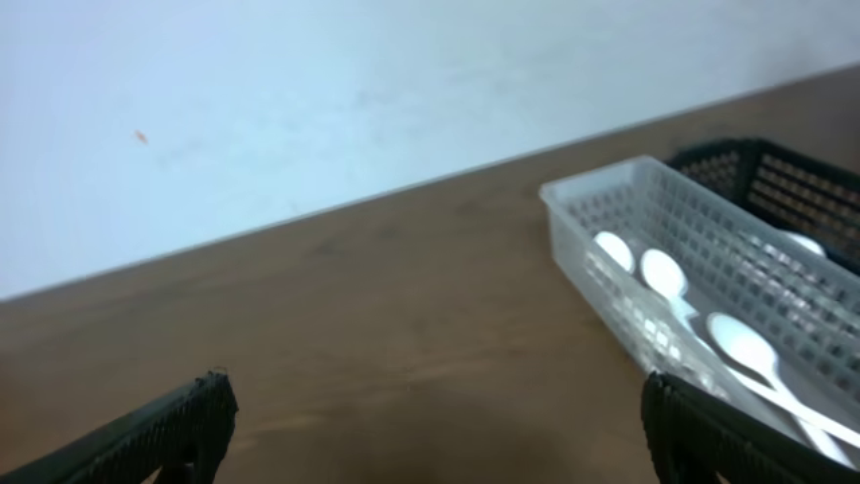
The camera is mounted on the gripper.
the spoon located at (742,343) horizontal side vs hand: Right
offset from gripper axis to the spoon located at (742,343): Right: 25.2 cm and down: 15.6 cm
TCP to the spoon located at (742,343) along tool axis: 21.0 cm
